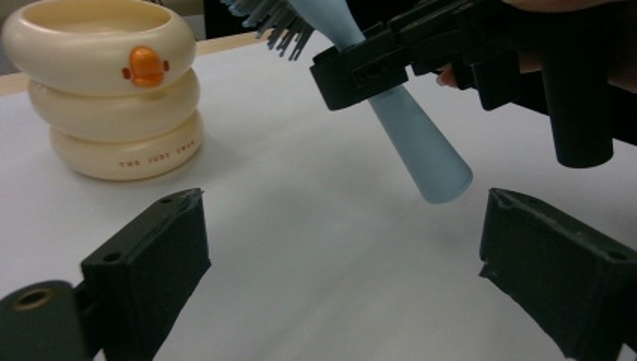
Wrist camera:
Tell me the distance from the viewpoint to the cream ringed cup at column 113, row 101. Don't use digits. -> twenty centimetres
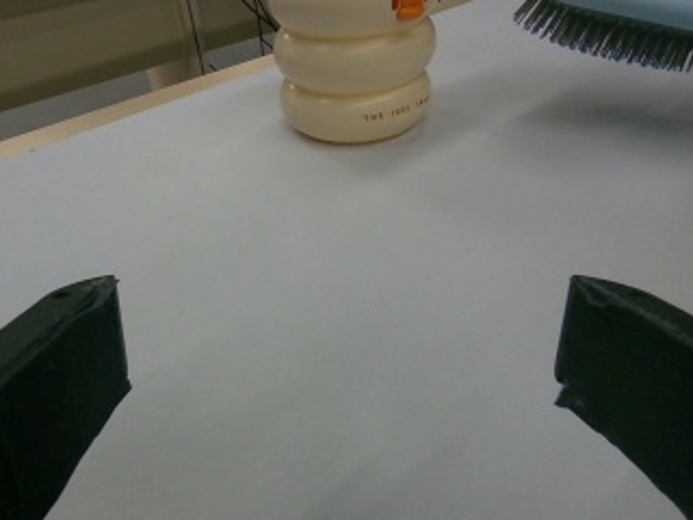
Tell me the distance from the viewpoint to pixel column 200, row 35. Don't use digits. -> one hundred sixty centimetres
